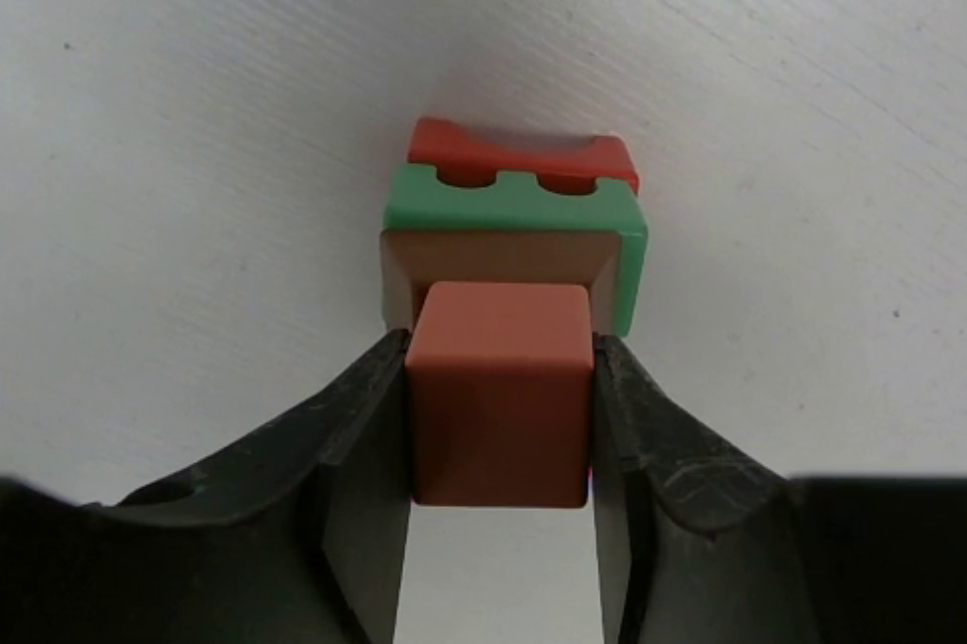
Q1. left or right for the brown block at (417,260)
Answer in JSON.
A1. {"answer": "left"}

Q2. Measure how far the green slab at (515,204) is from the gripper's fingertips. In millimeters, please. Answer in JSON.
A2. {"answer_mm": 40}

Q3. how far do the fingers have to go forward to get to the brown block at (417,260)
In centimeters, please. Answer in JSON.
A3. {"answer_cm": 2}

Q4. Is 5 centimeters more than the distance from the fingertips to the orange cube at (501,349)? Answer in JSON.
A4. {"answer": true}

